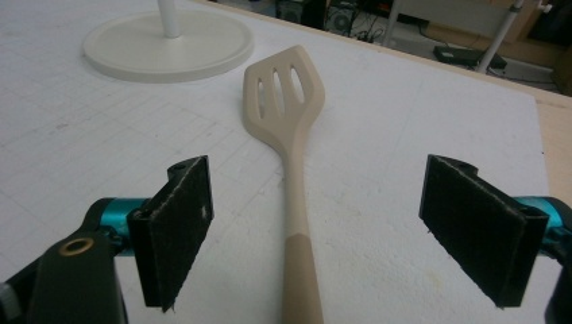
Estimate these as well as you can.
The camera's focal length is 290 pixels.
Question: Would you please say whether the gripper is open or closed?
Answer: It is open

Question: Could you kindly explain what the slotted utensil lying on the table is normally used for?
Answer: It is normally used for turning and lifting food while cooking.

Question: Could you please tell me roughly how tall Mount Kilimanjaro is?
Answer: Mount Kilimanjaro is about 5,895 metres tall.

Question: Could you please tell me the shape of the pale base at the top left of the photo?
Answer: Round, like a disc

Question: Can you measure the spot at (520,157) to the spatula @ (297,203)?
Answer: Approximately 8.4 inches

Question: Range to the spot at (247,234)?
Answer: Approximately 7.3 inches

